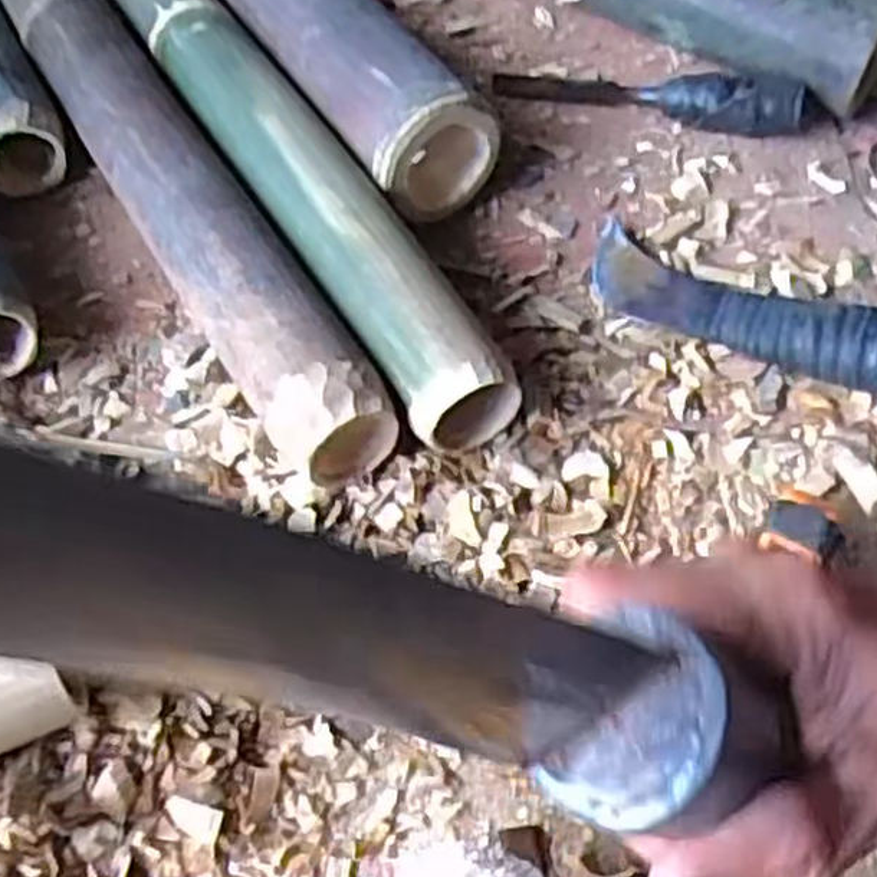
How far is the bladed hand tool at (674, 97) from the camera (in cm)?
69.7
